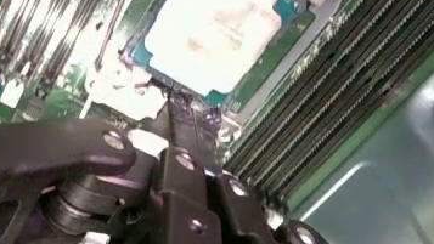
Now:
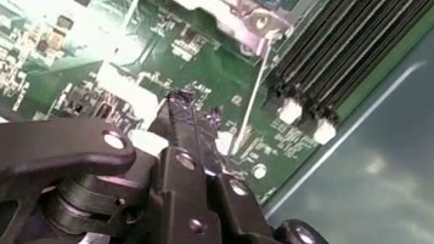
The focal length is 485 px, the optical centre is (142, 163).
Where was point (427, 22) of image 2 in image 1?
[372, 123]
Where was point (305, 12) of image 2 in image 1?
[252, 115]
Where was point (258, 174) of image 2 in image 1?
out of view
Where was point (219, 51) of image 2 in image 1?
hidden
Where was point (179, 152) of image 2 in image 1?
on the gripper
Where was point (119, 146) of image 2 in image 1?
on the gripper
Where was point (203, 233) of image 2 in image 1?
on the gripper
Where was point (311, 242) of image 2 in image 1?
on the gripper
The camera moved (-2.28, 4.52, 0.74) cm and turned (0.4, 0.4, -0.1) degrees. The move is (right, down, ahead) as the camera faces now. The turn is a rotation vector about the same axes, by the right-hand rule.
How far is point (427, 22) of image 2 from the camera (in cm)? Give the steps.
Same point in image 1: (372, 123)
Lens distortion: small
Corrected for the turn = (372, 123) rotated by (-0.4, -0.4, 0.1) degrees = (368, 127)
Parallax in y = 127 - 22 = 105 px
Pixels from centre = 127 - 163 = -36 px
Depth = (focal length × move down - pixels from centre × move ahead) / parallax = (485 × 4.52 - (-36) × 0.74) / 105 = (2192.2 - (-26.64)) / 105 = 2218.84 / 105 = 21.1 cm
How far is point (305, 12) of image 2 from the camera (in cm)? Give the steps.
Same point in image 1: (252, 115)
Lens distortion: small
Corrected for the turn = (252, 115) rotated by (-0.4, -0.4, 0.1) degrees = (248, 119)
Parallax in y = 119 - 12 = 107 px
Pixels from centre = 119 - 163 = -44 px
Depth = (focal length × move down - pixels from centre × move ahead) / parallax = (485 × 4.52 - (-44) × 0.74) / 107 = (2192.2 - (-32.56)) / 107 = 2224.76 / 107 = 20.8 cm
